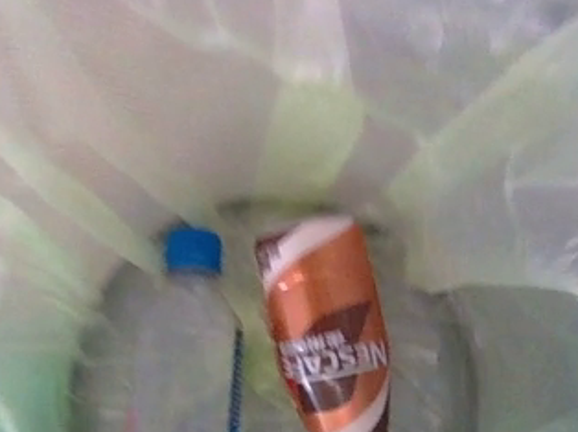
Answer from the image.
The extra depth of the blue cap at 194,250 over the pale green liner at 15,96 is 165 millimeters.
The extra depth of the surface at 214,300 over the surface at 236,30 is 146 millimeters.
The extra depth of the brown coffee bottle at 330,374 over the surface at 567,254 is 125 millimeters.
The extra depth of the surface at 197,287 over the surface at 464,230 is 114 millimeters.
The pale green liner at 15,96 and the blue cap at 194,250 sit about 177 millimeters from each other.
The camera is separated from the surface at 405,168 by 310 millimeters.
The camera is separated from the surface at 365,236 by 382 millimeters.
